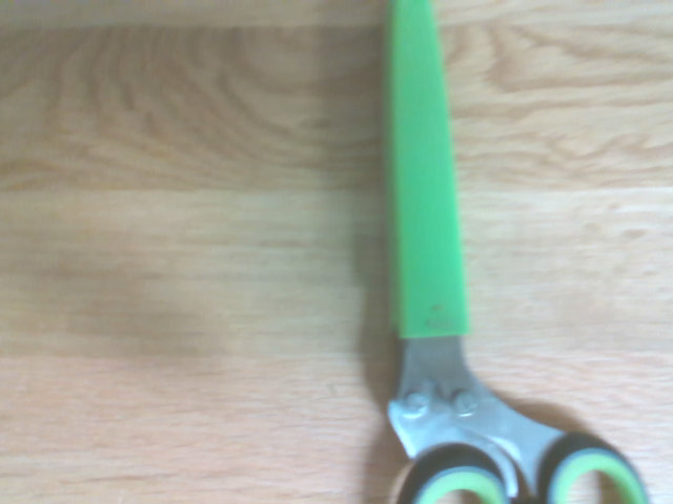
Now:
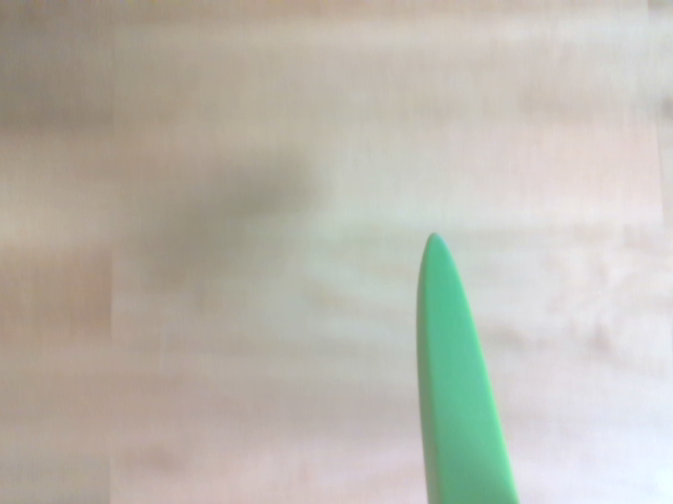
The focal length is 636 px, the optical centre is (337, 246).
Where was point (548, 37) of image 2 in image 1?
[597, 220]
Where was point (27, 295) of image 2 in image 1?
out of view
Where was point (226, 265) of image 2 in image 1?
out of view
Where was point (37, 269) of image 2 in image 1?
out of view
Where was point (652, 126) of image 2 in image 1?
out of view
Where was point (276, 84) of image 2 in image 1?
[186, 285]
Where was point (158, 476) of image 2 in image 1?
out of view
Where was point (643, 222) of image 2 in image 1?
out of view
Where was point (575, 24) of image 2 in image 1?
[639, 201]
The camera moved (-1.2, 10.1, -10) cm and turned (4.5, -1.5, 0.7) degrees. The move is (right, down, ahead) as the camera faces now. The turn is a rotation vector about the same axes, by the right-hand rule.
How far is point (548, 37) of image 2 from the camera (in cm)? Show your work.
Same point in image 1: (597, 220)
Lens distortion: small
Without the rotation = (597, 220) rotated by (-4.5, 1.5, -0.7) degrees = (617, 267)
Disparity in y = 267 - 37 = 230 px
Pixels from centre = 267 - 246 = 21 px
Depth = (focal length * move down - pixels from centre * move ahead) / disparity = (636 * 10.1 - 21 * (-10)) / 230 = (6423.6 - (-210)) / 230 = 6633.6 / 230 = 28.8 cm
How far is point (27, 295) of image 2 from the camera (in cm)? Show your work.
Same point in image 1: out of view, so can't triangulate
Depth ~ 28.3 cm
